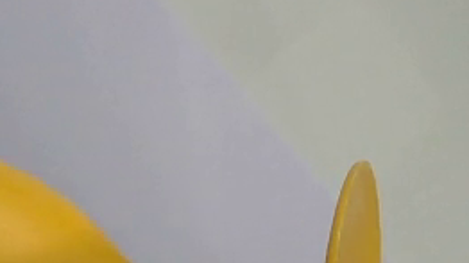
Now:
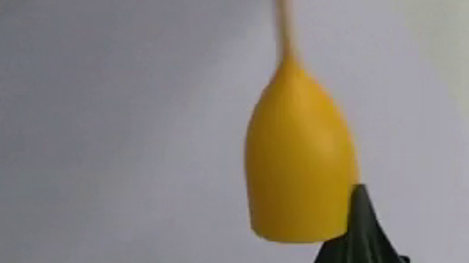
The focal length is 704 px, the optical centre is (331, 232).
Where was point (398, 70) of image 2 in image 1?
out of view
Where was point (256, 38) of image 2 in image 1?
out of view
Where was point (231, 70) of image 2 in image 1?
out of view
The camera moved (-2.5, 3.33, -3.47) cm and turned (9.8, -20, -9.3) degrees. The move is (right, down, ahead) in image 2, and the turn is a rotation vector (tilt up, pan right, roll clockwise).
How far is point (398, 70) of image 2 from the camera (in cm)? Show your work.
Same point in image 1: out of view, so can't triangulate
Depth ≈ 98.2 cm
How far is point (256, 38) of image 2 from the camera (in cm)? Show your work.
Same point in image 1: out of view, so can't triangulate
Depth ≈ 98.0 cm
